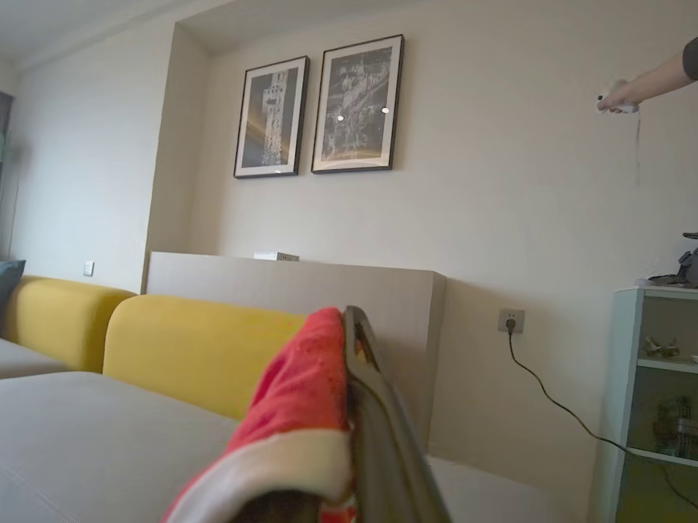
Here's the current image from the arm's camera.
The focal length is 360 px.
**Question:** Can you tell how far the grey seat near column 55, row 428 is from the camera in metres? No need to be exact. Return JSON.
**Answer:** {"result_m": 0.8}

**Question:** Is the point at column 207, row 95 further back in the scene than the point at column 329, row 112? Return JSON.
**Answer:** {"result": true}

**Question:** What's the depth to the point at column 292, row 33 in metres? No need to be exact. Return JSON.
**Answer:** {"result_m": 1.7}

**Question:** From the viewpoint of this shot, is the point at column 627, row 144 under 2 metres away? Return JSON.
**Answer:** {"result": true}

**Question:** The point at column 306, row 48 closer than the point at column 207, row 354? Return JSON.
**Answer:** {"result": false}

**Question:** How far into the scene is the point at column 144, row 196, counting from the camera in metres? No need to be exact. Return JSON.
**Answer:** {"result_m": 1.7}

